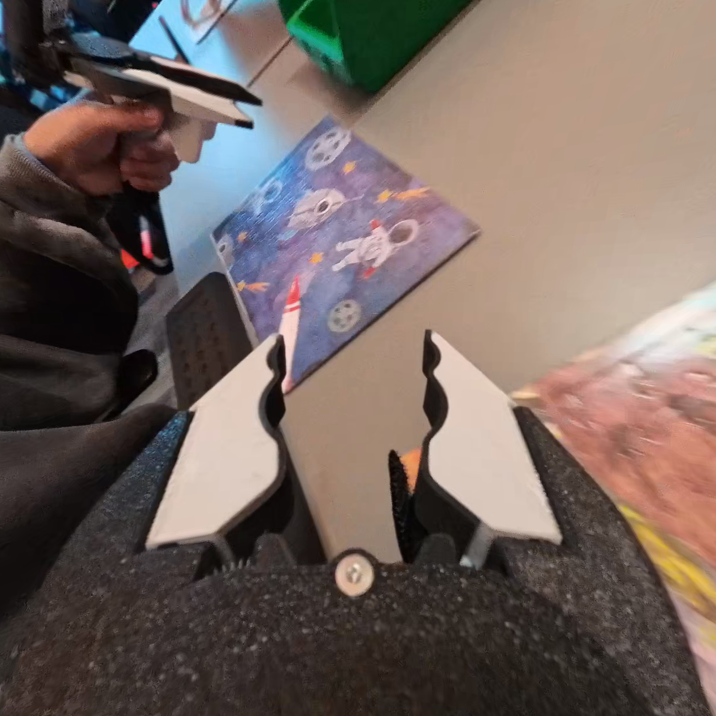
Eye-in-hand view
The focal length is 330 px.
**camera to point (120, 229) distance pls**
109.2 centimeters, roughly.

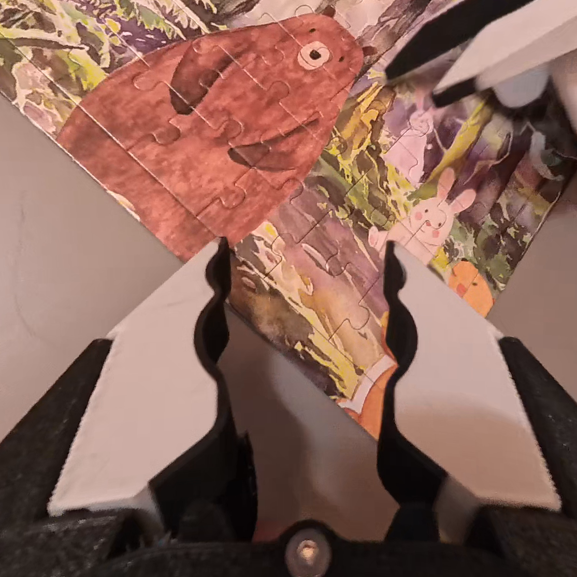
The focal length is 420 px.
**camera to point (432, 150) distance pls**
19.5 centimeters, roughly.

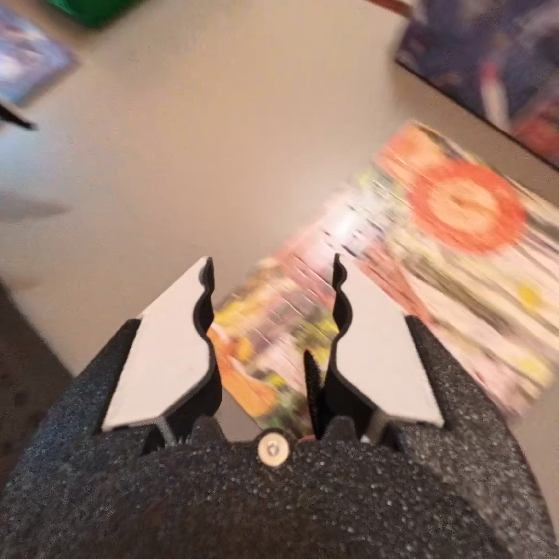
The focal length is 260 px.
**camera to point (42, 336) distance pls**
22.2 centimeters, roughly.

